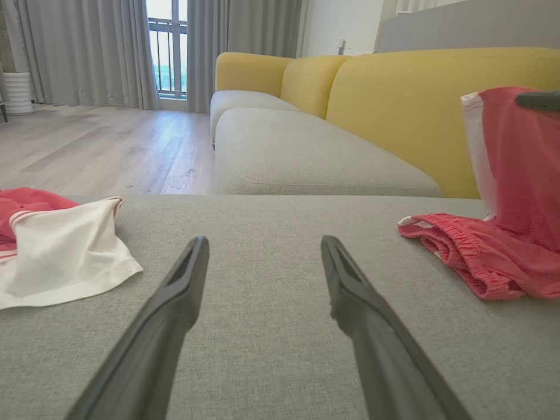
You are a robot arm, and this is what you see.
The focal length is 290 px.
Prompt: What depth does the camera see the spot at <511, 268> at? Use inches. Digits only.
Response: 10.2

Prompt: What depth does the camera see the spot at <364, 64> at? Use inches. Digits only.
Response: 52.0

Prompt: What depth does the camera see the spot at <324, 352> at? Use inches. Digits only.
Response: 7.8

